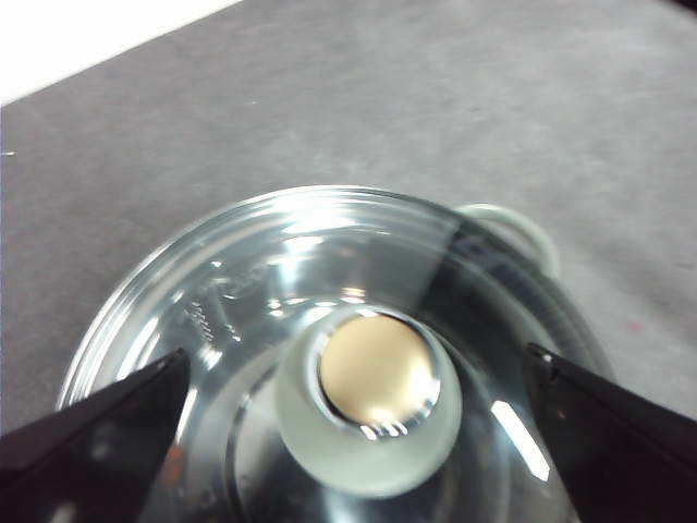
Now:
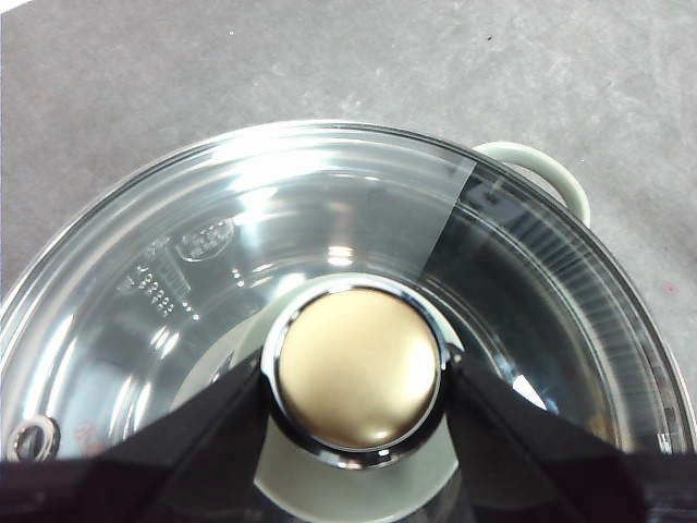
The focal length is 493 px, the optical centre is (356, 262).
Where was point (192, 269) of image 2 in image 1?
[231, 305]
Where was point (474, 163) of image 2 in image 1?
[461, 222]
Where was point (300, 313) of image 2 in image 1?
[336, 330]
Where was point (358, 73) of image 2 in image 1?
[362, 138]
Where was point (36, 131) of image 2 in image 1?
[82, 186]
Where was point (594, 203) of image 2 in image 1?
[567, 252]
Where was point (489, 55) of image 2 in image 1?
[475, 124]
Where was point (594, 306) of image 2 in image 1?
[558, 337]
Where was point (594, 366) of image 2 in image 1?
hidden
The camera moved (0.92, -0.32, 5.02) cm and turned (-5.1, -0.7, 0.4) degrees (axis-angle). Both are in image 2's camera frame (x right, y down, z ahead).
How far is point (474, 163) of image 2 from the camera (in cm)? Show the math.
Same point in image 1: (461, 222)
Lens distortion: small
Without the rotation = (461, 222) rotated by (5.1, 0.7, -0.4) degrees = (468, 176)
Parallax in y = 176 - 163 = 13 px
Pixels from centre = 176 - 262 = -86 px
Depth = (focal length * move down - pixels from centre * move ahead) / parallax = (493 * (-0.32) - (-86) * 5.02) / 13 = (-157.76 - (-431.72)) / 13 = 273.96 / 13 = 21.1 cm
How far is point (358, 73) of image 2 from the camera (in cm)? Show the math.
Same point in image 1: (362, 138)
Lens distortion: small
Without the rotation = (362, 138) rotated by (5.1, 0.7, -0.4) degrees = (367, 90)
Parallax in y = 90 - 73 = 17 px
Pixels from centre = 90 - 262 = -172 px
Depth = (focal length * move down - pixels from centre * move ahead) / parallax = (493 * (-0.32) - (-172) * 5.02) / 17 = (-157.76 - (-863.44)) / 17 = 705.68 / 17 = 41.5 cm
